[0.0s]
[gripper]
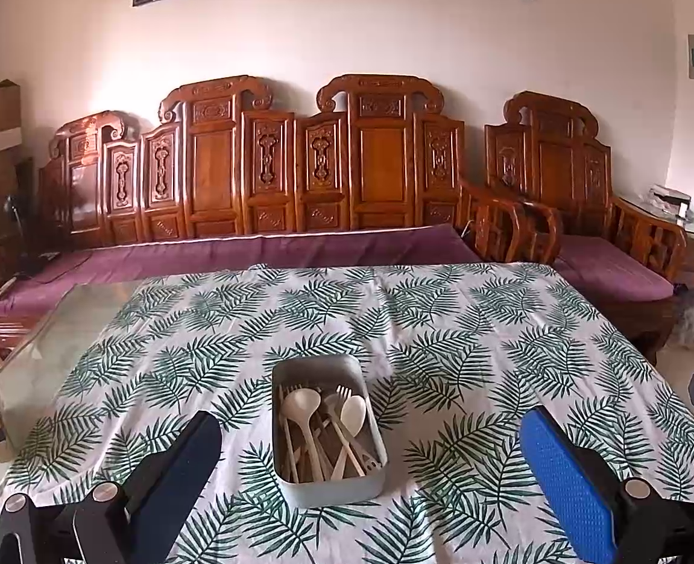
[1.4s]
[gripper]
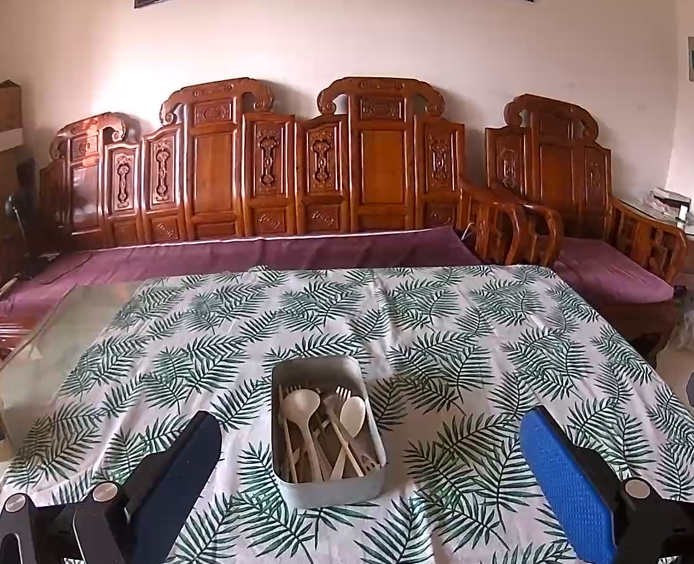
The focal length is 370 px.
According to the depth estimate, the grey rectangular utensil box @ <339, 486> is 1.1ft from the camera.
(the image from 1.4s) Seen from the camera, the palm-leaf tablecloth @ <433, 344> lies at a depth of 2.1ft.
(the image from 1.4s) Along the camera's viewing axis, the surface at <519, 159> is 4.8ft out.
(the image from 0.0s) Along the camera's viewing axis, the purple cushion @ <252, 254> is 4.2ft out.
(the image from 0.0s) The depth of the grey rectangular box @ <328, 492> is 1.1ft.
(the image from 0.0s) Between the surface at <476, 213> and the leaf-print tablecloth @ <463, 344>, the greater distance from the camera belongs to the surface at <476, 213>.
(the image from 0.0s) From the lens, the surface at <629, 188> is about 5.0ft away.
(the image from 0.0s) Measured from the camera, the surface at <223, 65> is 4.4ft away.
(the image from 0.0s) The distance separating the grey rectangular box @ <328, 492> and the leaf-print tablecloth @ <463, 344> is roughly 1.2ft.
